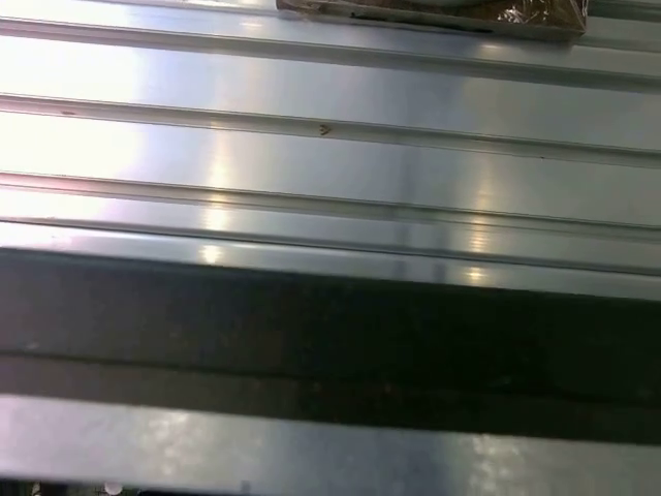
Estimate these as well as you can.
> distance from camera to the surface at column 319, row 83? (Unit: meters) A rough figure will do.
Close to 0.21 meters.
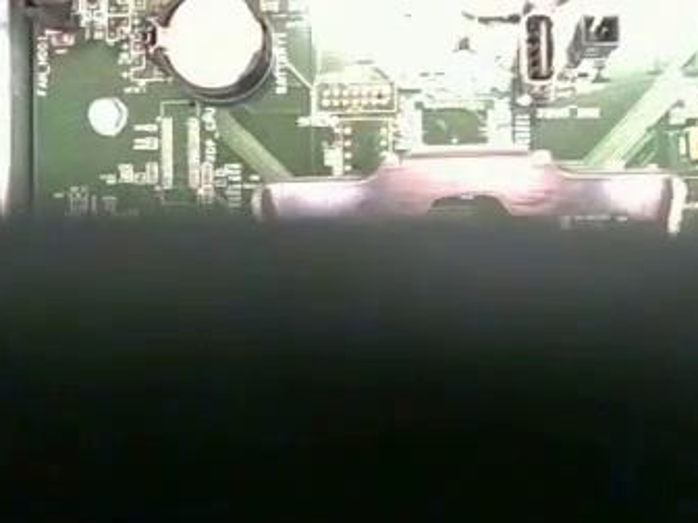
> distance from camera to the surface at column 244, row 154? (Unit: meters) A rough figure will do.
Close to 0.17 meters.
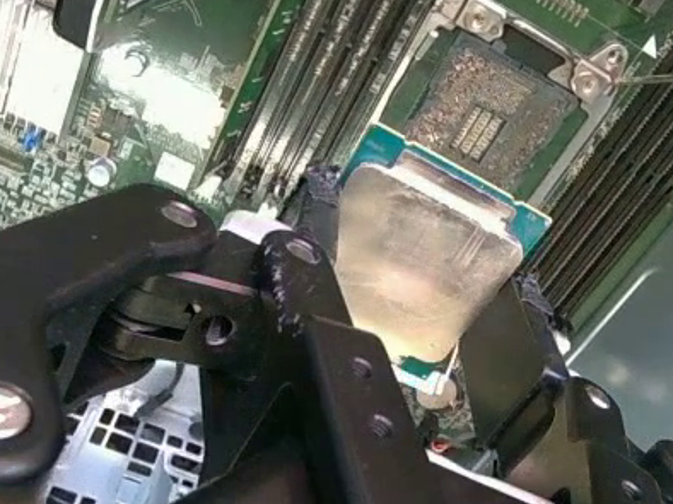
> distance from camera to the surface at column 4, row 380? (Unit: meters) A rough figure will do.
Close to 0.06 meters.
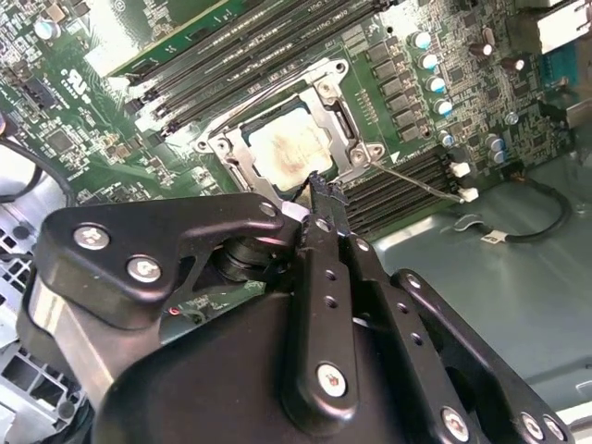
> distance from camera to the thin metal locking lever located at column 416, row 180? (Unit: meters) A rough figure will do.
Close to 0.24 meters.
